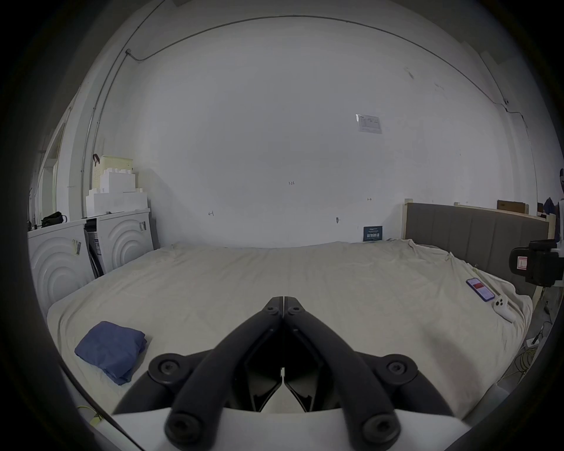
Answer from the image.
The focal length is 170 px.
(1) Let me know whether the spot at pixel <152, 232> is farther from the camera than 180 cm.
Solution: nope
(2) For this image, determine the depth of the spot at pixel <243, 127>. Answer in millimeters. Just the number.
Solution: 1133
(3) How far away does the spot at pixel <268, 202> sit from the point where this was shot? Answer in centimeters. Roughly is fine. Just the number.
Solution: 122
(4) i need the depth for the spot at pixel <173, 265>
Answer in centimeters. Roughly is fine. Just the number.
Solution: 79
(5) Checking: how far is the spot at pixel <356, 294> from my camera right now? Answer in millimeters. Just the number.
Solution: 523
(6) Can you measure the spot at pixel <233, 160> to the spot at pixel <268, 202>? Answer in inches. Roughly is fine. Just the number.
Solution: 17
